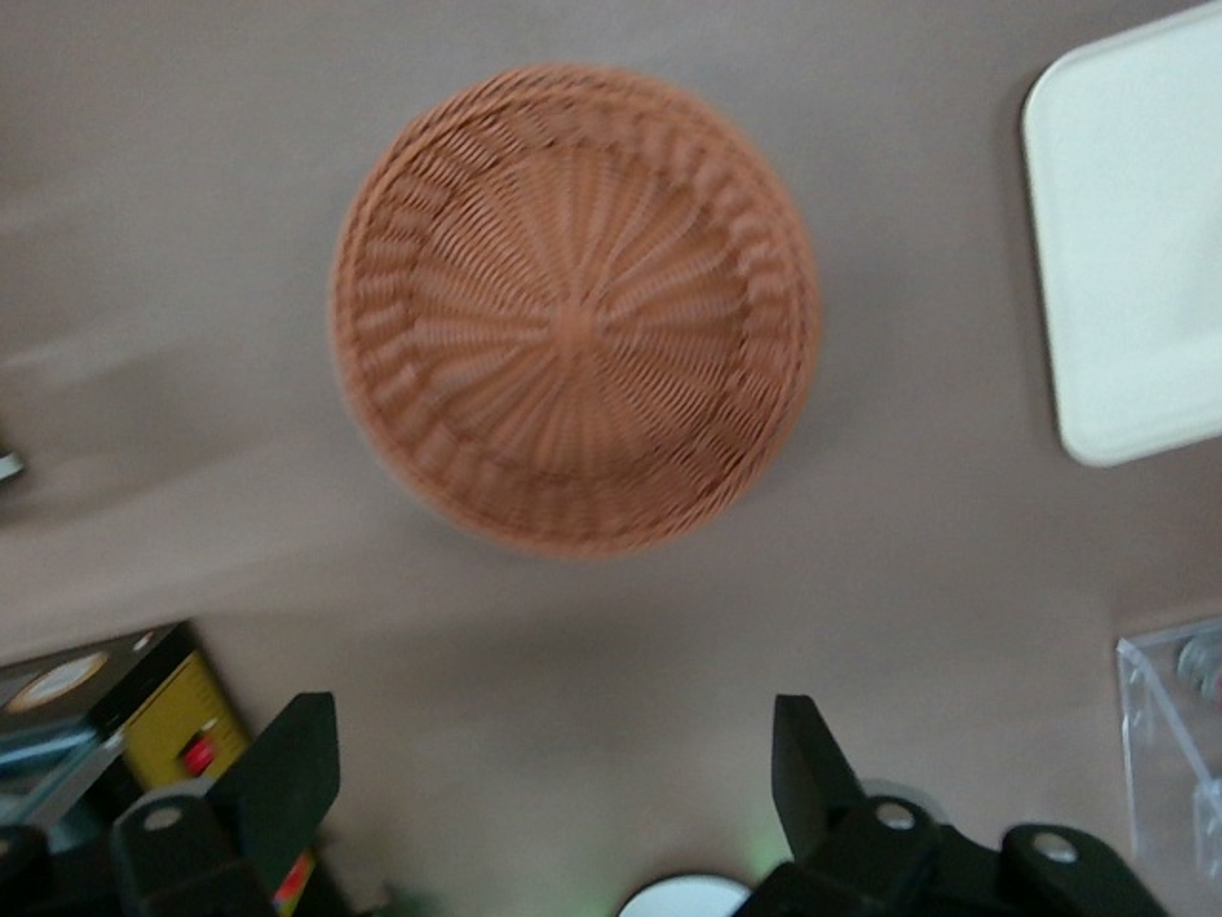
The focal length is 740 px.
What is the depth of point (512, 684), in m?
0.595
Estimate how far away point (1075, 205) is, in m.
0.463
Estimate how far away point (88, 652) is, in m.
0.566
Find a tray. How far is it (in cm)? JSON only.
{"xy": [1127, 270], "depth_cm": 47.6}
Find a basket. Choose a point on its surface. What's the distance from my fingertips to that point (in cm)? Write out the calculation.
Where the fingertips would meet: at (561, 706), depth: about 16.3 cm
Basket: at (575, 306), depth: about 48.4 cm
Forward = object depth - fingertip depth = 48.4 - 16.3 = 32.1 cm
Right of the fingertips: about -1.4 cm
Down from the fingertips: about -15.8 cm
Straight-line distance = sqrt(forward^2 + right^2 + down^2) = sqrt(32.1^2 + (-1.4)^2 + (-15.8)^2) = 35.8 cm
